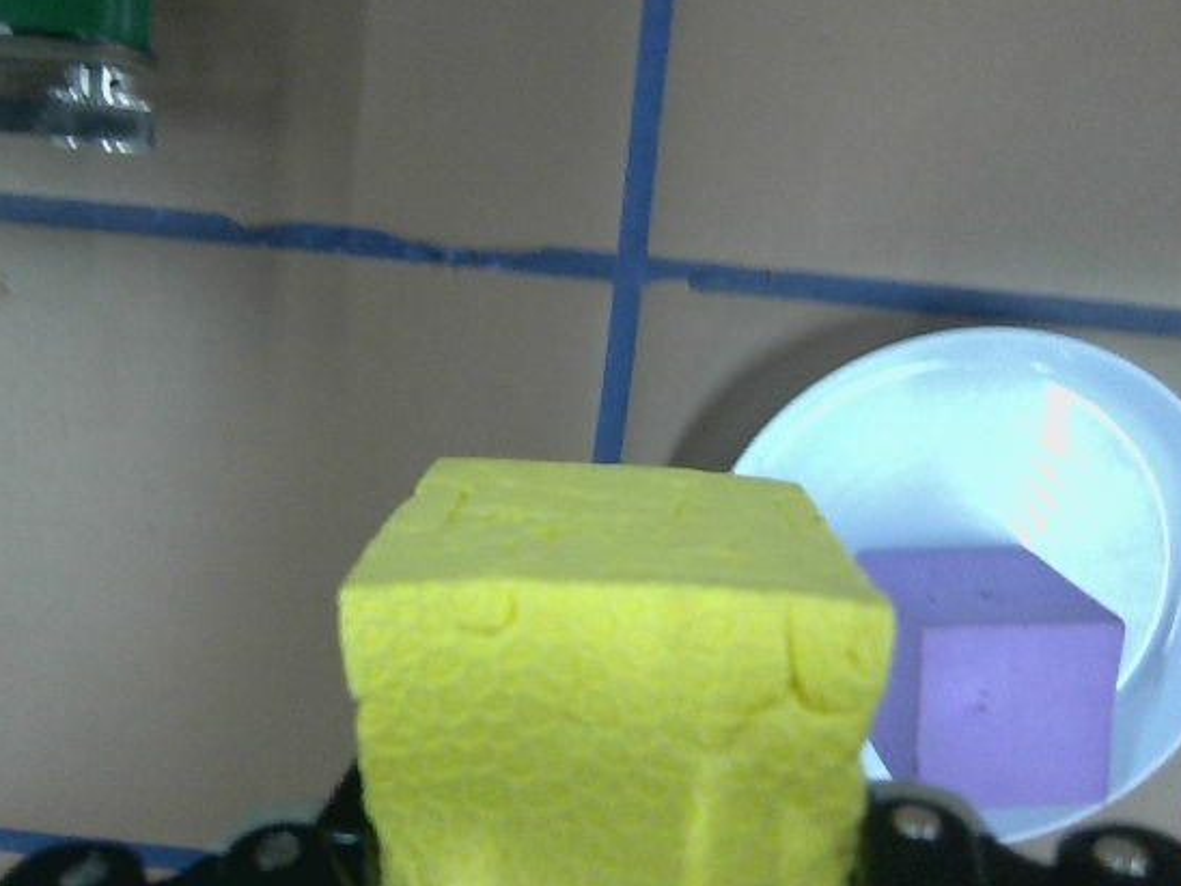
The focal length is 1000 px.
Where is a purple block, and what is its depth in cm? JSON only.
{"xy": [998, 703], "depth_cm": 29.0}
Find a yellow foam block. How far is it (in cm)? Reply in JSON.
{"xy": [615, 667], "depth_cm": 11.2}
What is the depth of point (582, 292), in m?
0.334
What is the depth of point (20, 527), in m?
0.354
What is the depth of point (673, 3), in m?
0.317
